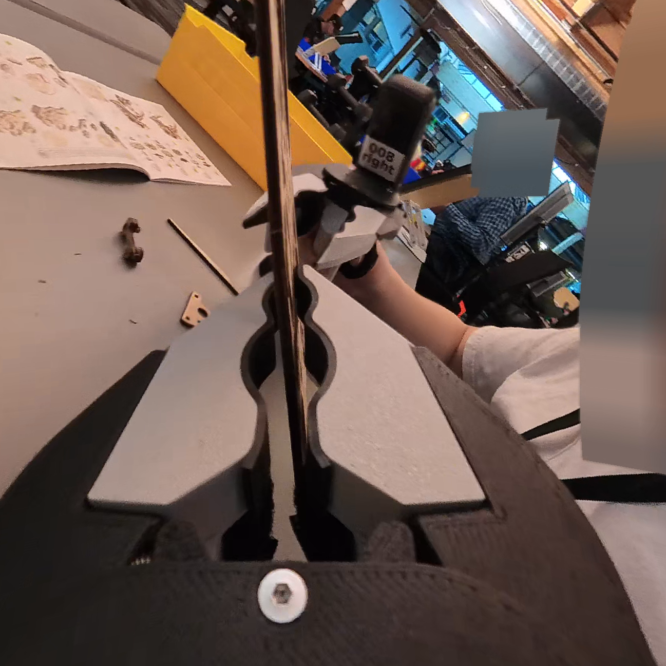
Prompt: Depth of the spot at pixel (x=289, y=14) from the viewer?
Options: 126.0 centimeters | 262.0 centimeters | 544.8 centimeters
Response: 126.0 centimeters

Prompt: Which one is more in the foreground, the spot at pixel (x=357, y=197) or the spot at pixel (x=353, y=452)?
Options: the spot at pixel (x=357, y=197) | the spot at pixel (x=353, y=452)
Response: the spot at pixel (x=353, y=452)

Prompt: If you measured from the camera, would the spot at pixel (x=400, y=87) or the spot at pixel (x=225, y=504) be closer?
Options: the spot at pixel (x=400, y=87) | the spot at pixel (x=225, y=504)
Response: the spot at pixel (x=225, y=504)

